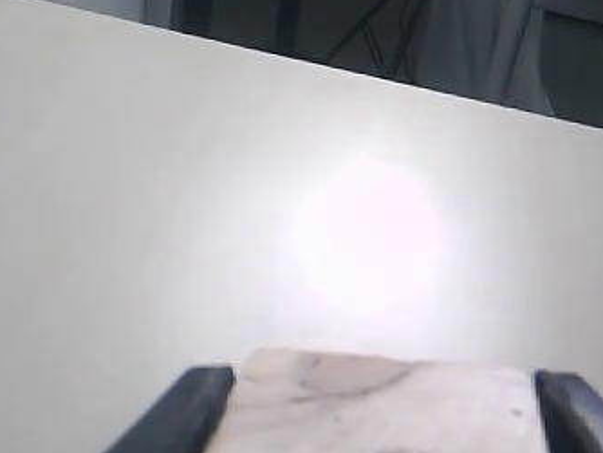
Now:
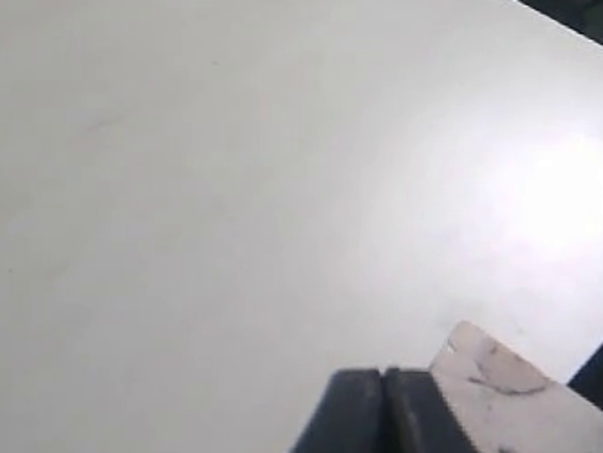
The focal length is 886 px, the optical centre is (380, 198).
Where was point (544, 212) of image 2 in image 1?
[359, 252]
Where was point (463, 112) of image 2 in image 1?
[239, 175]
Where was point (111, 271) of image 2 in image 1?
out of view
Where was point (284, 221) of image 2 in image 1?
[62, 358]
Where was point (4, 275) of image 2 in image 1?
out of view
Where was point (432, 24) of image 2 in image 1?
[176, 95]
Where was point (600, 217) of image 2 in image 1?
[417, 240]
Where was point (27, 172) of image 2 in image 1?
out of view
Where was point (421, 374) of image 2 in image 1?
on the gripper
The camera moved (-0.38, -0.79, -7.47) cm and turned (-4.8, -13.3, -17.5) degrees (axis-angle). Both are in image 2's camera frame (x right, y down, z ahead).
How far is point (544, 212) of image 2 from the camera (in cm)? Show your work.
Match in image 1: (359, 252)
Lens distortion: small
Without the rotation = (359, 252) rotated by (4.8, 13.3, 17.5) degrees = (560, 202)
Parallax in x = 560 - 544 = 16 px
Pixels from centre = 560 - 380 = 180 px
Depth = (focal length × move right - pixels from centre × move ahead) / parallax = (886 × (-0.38) - 180 × (-7.47)) / 16 = (-336.68 - (-1344.6)) / 16 = 1007.92 / 16 = 63.0 cm
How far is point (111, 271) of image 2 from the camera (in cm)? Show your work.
Match in image 1: out of view, so can't triangulate
Estimated depth ≈ 46.7 cm
